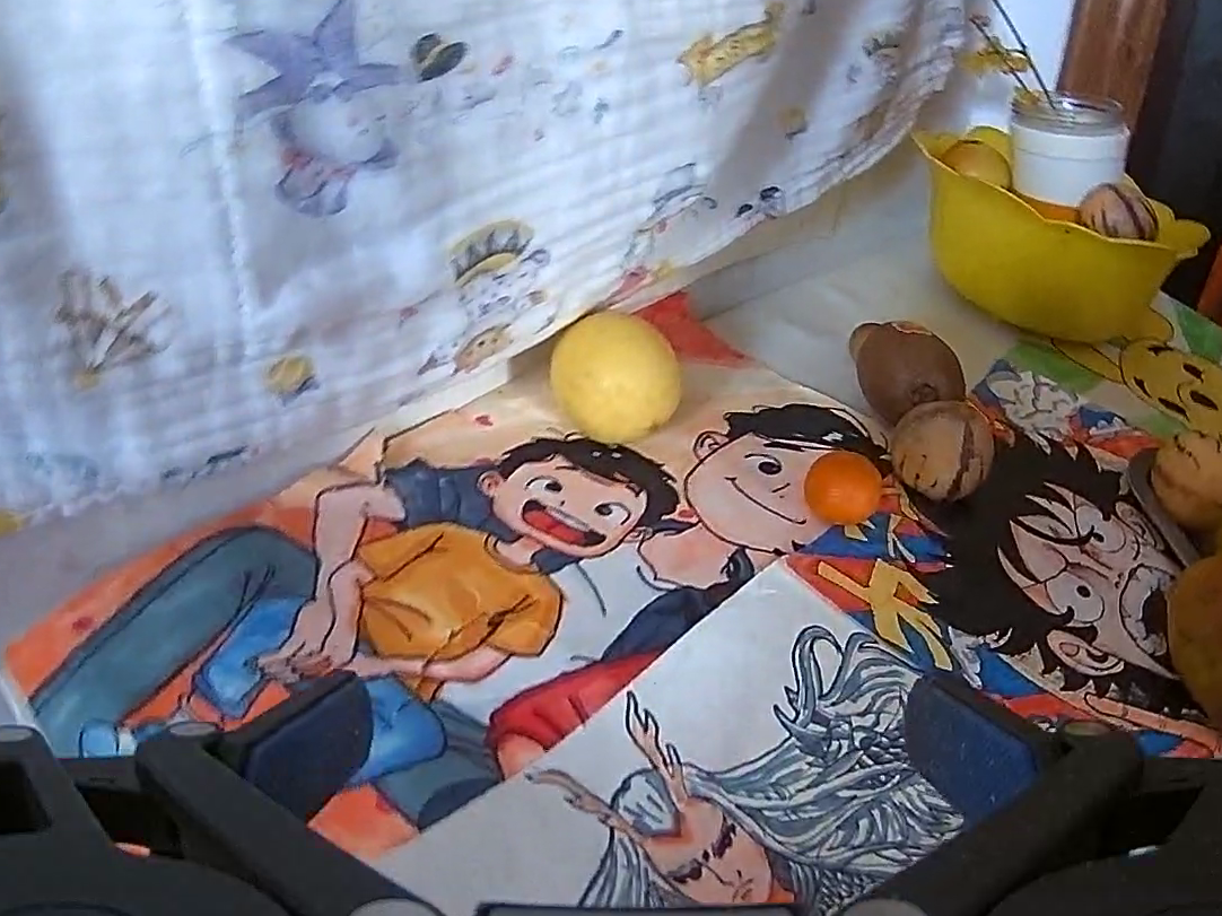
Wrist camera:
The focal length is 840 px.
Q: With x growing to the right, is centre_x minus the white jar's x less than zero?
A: Yes.
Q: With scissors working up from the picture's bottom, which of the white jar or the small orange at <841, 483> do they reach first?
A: The small orange.
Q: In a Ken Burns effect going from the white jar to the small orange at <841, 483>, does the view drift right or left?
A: Left.
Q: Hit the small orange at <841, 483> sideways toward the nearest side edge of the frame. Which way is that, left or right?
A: Right.
